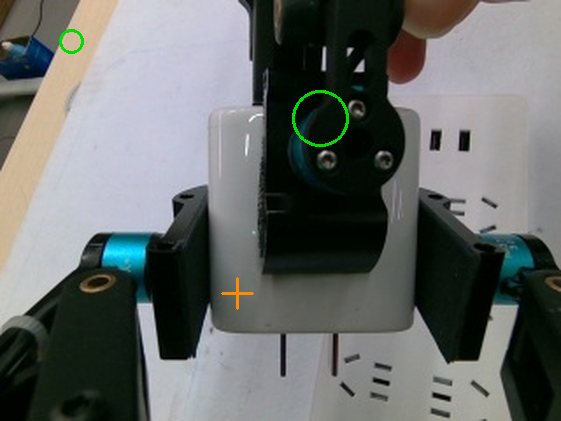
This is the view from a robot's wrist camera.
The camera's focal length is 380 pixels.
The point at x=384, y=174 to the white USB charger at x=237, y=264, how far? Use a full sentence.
The real-world distance between the point at x=384, y=174 and the white USB charger at x=237, y=264 is approximately 3.9 centimetres.
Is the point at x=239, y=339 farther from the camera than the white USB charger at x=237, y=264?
Yep.
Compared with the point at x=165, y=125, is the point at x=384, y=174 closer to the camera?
Yep.
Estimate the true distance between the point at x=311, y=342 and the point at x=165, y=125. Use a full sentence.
The actual distance between the point at x=311, y=342 and the point at x=165, y=125 is close to 20.8 centimetres.
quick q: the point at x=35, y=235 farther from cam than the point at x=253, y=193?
Yep.
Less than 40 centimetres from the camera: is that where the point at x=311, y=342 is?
Yep.
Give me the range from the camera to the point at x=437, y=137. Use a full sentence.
From the viewpoint of this photo, the point at x=437, y=137 is 20.6 centimetres away.
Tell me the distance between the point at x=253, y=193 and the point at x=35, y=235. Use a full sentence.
Measured in 3D, the distance from the point at x=253, y=193 to the point at x=35, y=235 is 30.6 centimetres.
